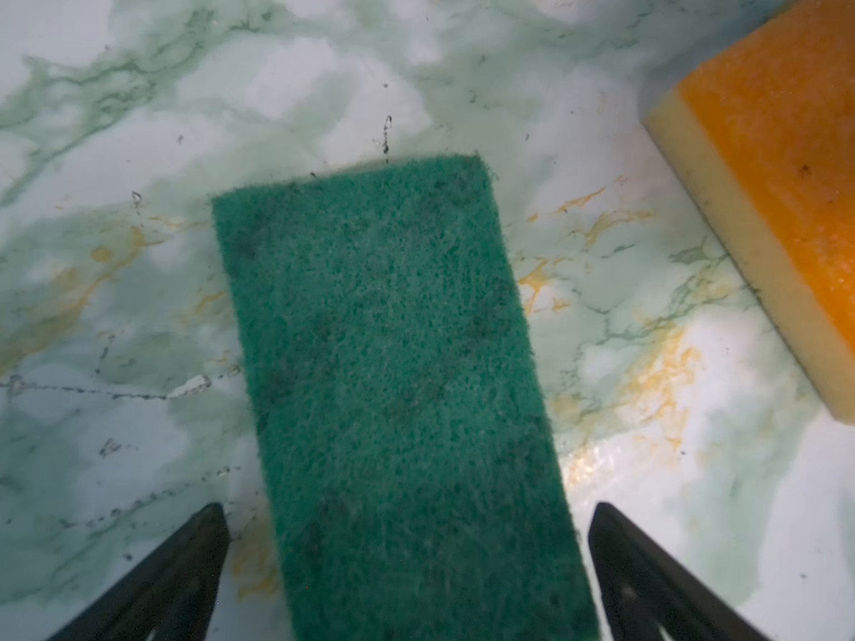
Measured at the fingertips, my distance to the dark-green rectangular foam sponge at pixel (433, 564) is 0.5in.
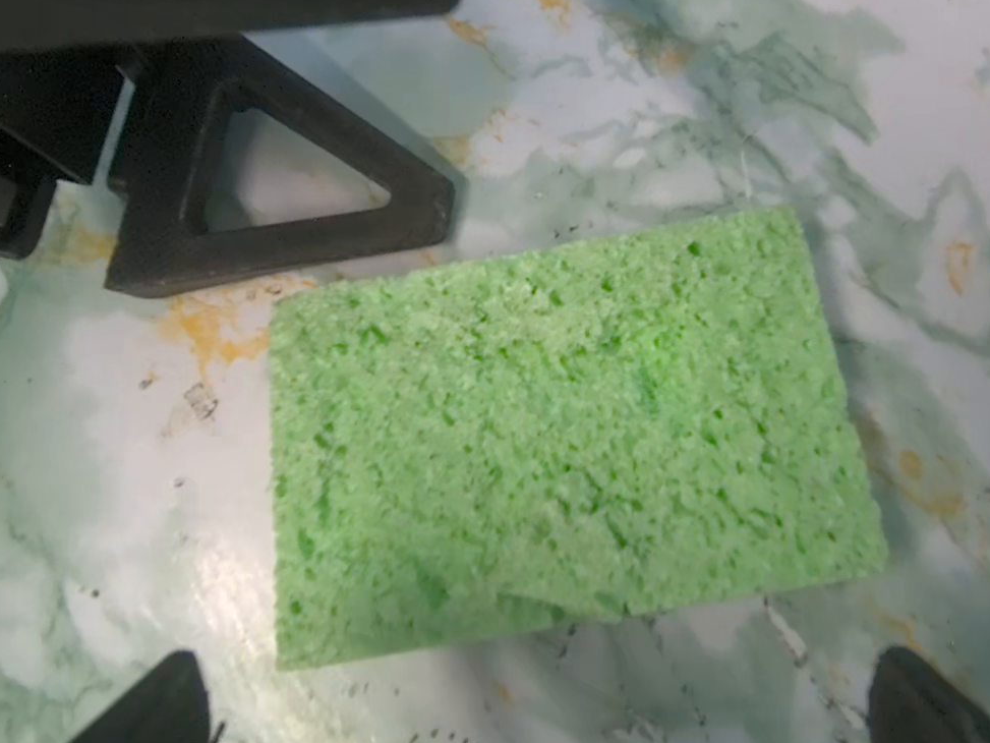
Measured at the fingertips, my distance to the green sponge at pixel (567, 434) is 1.9in.
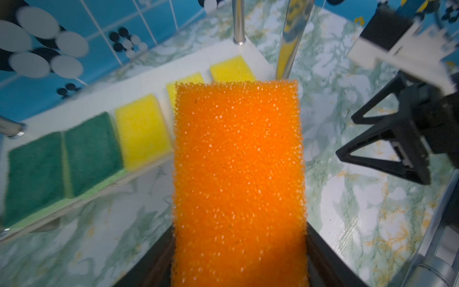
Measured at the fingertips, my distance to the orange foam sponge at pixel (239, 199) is 0.9in.
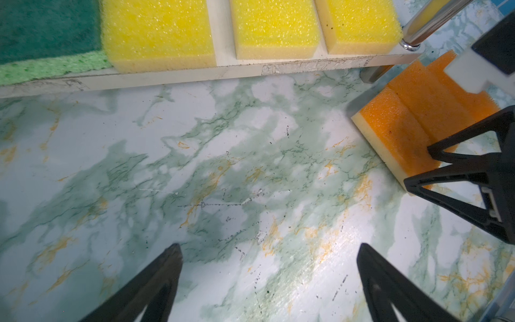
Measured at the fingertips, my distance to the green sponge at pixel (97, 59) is 6.3in.
